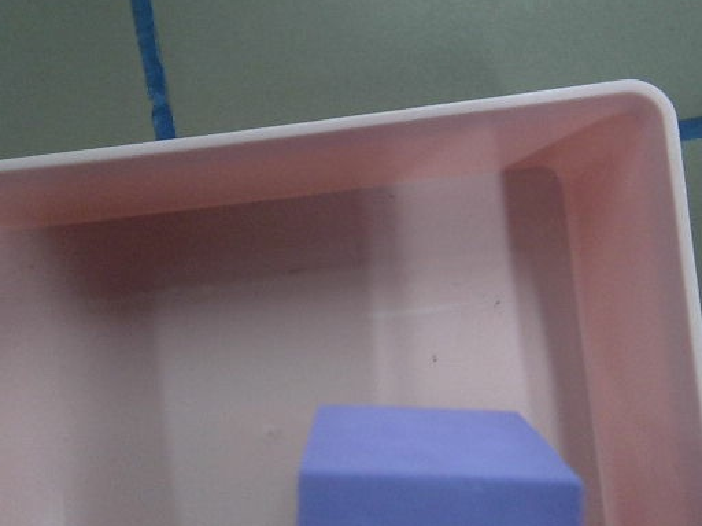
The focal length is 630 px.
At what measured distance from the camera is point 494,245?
299 millimetres

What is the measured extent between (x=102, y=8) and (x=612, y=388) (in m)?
0.302

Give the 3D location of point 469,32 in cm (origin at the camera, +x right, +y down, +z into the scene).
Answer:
(5.8, -11.2, 30.3)

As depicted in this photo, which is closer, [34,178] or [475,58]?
[34,178]

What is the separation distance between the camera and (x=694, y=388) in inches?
7.73

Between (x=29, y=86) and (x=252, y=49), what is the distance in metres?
0.114

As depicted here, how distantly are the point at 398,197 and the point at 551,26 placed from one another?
0.112 meters

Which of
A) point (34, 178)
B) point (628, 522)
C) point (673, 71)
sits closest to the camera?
point (34, 178)

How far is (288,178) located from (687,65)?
0.650ft

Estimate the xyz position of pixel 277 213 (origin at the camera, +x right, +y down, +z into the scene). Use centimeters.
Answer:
(-3.5, -2.4, 30.7)

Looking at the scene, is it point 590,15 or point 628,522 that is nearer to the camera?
point 628,522

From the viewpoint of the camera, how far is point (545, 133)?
238 millimetres

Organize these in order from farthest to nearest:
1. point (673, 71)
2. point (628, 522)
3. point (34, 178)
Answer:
point (673, 71)
point (628, 522)
point (34, 178)

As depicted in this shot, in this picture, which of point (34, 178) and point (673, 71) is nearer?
point (34, 178)

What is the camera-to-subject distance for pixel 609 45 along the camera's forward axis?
11.74 inches

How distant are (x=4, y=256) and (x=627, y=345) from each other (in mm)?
290

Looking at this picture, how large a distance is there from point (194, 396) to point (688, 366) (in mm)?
216

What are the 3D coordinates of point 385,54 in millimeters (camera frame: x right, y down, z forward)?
(17, -102, 306)

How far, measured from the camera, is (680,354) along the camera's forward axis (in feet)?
0.665

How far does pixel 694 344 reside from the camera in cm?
19.5

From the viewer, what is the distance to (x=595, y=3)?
299mm

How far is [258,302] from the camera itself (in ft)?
1.009

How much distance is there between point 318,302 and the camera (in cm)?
30.5
